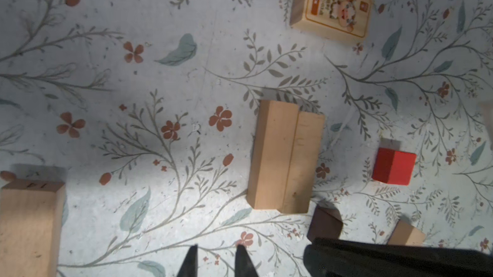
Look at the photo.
Measured along the approach axis, the fingertips are short of the red wooden cube at (394, 165) by 10 cm.
To line up with the red wooden cube at (394, 165), the gripper must shift right.
